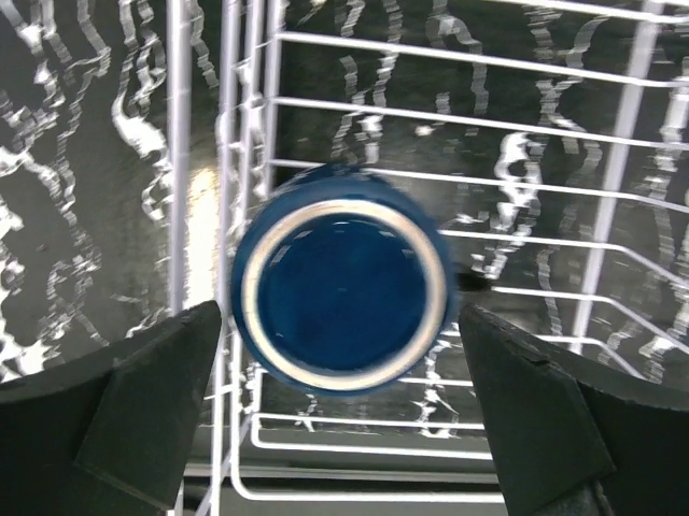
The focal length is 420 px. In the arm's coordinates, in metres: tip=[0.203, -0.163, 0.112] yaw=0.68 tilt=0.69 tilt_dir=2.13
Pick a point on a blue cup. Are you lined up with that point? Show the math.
Blue cup: at (342, 300)
Where the gripper would land if it went straight down: (340, 316)
Error right in the picture ≈ 0.001 m
Error up in the picture ≈ 0.006 m
Picture right, in the arm's axes = (cos(yaw), sin(yaw)) = (cos(0.68), sin(0.68)) = (0.778, 0.629)
Picture up, in the arm's axes = (-sin(yaw), cos(yaw)) = (-0.629, 0.778)
Move = error right × picture right + error up × picture up = 0.001 × (0.778, 0.629) + 0.006 × (-0.629, 0.778) = (-0.003, 0.005) m
New position = tip + move = (0.203, -0.163) + (-0.003, 0.005) = (0.200, -0.158) m
Length of the move = √((-0.003)² + 0.005²) = 0.006 m
Lined up (within 0.02 m)? 0.006 < 0.02, so yes
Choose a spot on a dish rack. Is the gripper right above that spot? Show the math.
Dish rack: at (252, 101)
Where the gripper would land if it went straight down: (340, 316)
Error right in the picture ≈ -0.040 m
Error up in the picture ≈ 0.090 m
Picture right, in the arm's axes = (cos(yaw), sin(yaw)) = (cos(0.68), sin(0.68)) = (0.778, 0.629)
Picture up, in the arm's axes = (-sin(yaw), cos(yaw)) = (-0.629, 0.778)
Move = error right × picture right + error up × picture up = -0.040 × (0.778, 0.629) + 0.090 × (-0.629, 0.778) = (-0.088, 0.045) m
New position = tip + move = (0.203, -0.163) + (-0.088, 0.045) = (0.115, -0.118) m
Length of the move = √((-0.088)² + 0.045²) = 0.099 m
Lined up (within 0.02 m)? 0.099 ≥ 0.02, so no
